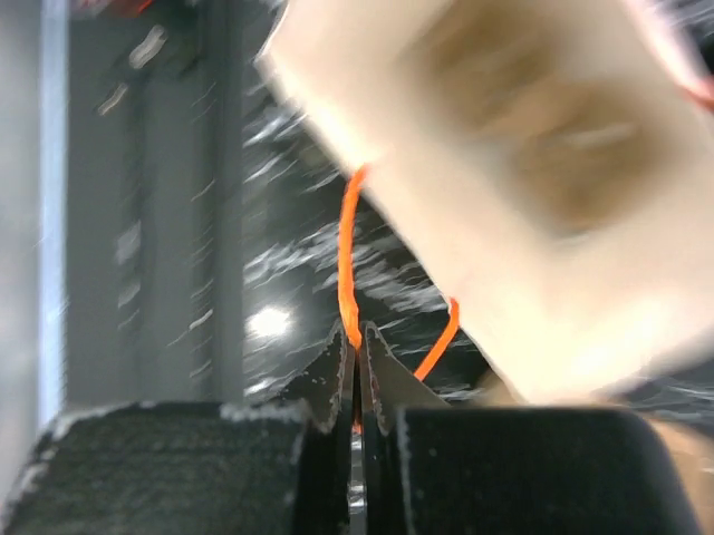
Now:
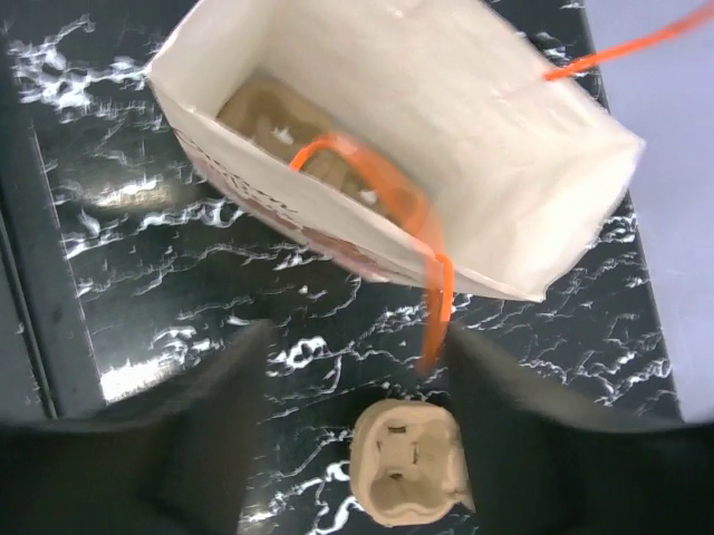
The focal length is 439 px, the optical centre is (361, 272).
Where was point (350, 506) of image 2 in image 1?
hidden
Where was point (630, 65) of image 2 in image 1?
out of view
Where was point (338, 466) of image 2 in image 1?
hidden
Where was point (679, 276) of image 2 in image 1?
out of view
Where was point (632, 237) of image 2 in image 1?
out of view
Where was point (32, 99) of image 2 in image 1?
out of view
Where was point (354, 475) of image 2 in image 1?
hidden
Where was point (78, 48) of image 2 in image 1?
out of view
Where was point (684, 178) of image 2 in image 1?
out of view
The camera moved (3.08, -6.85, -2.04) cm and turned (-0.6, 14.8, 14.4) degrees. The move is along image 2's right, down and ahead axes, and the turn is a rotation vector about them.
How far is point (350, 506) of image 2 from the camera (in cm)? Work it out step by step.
In image 1: hidden, so can't triangulate
Depth by eye: about 44.8 cm
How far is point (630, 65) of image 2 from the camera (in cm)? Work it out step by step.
In image 1: out of view, so can't triangulate
Depth by eye: about 58.9 cm
